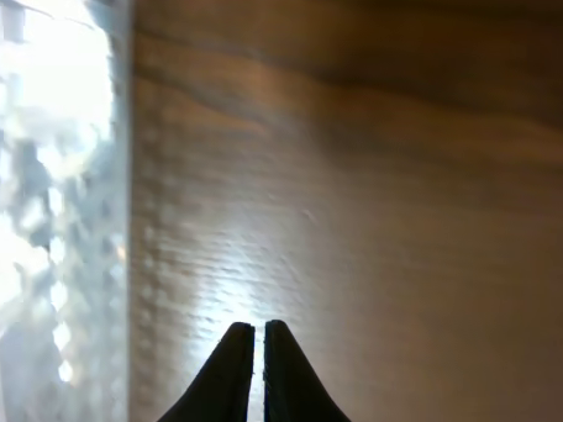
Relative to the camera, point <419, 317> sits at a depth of 16.7 centimetres.
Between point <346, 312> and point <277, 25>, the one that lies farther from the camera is point <346, 312>.
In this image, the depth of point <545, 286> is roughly 15.9 centimetres.
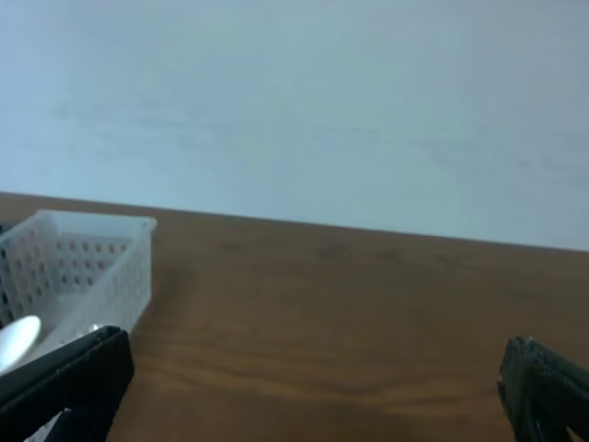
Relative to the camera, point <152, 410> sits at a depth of 31.5 centimetres.
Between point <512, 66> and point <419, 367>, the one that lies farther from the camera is point <512, 66>.
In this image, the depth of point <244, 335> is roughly 39.9 centimetres.
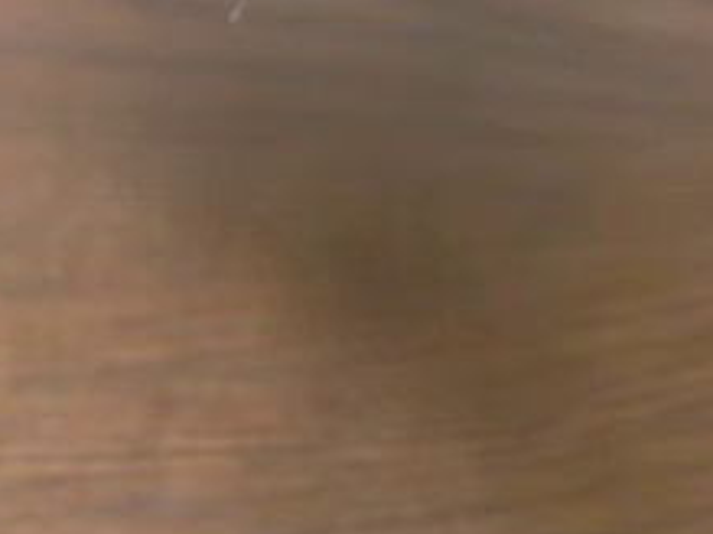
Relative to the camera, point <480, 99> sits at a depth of 37.9 centimetres.
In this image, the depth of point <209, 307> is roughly 33.8 centimetres.
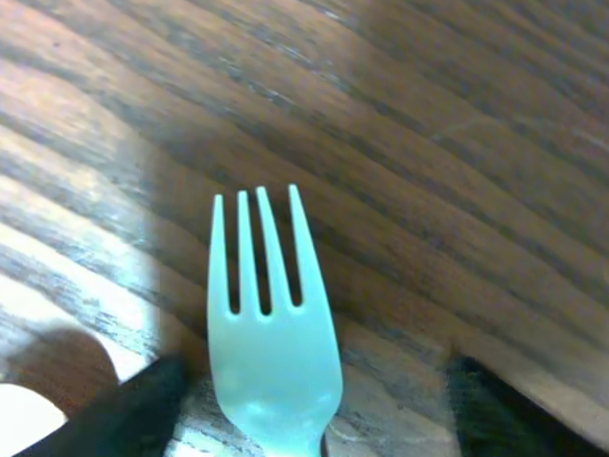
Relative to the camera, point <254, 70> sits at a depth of 8.5 centimetres.
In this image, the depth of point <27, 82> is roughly 8.6 centimetres.
